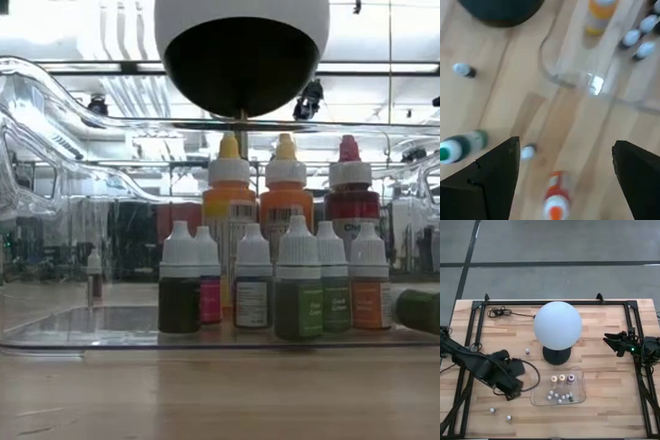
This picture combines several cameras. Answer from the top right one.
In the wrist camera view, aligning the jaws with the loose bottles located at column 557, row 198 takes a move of 0.003 m left and 0.124 m down.
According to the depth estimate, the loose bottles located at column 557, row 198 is 0.237 m from the camera.
